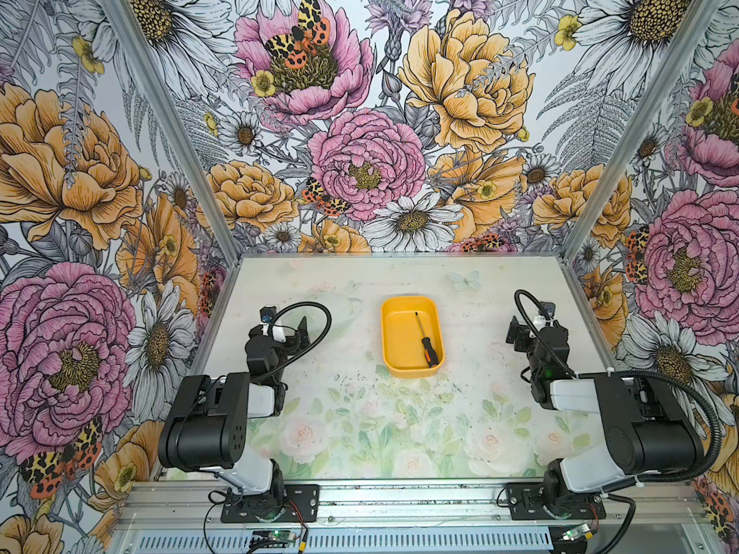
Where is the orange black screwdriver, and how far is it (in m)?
(432, 361), 0.949 m
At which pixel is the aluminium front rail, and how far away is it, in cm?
(340, 503), 76.6 cm
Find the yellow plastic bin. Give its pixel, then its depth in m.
(403, 352), 0.984 m
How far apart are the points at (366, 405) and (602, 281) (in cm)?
81.6
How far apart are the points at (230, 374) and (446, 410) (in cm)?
56.4
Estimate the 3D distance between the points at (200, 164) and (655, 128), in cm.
121.3
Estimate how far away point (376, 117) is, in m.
0.916
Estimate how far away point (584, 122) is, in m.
0.928
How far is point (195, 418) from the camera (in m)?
0.474
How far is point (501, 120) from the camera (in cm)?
92.2
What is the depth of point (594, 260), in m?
1.138
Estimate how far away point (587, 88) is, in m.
0.867
